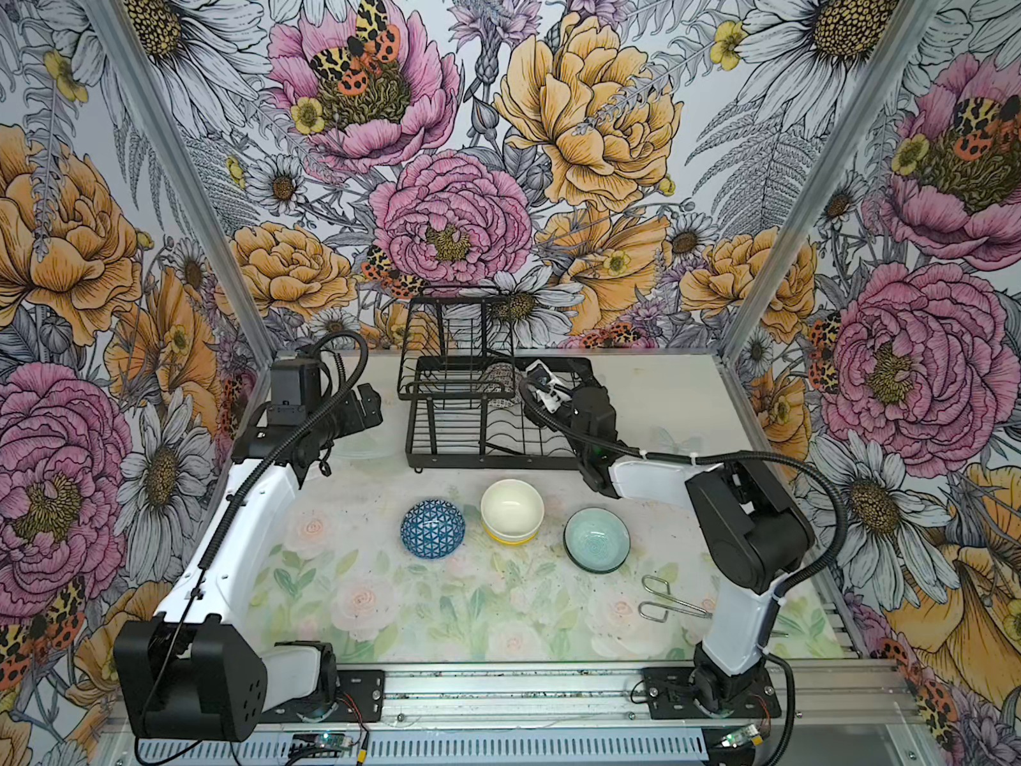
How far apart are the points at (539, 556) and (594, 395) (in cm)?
33.8
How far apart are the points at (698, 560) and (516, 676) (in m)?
0.393
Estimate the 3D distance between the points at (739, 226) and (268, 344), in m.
1.134
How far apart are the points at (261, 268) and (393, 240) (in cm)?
31.2
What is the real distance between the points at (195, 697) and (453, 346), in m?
0.959
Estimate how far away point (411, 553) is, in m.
0.852
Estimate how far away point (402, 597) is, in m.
0.855
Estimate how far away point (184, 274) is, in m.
0.932
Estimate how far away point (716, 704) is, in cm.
67.5
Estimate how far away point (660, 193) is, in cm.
96.3
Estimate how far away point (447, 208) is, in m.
0.989
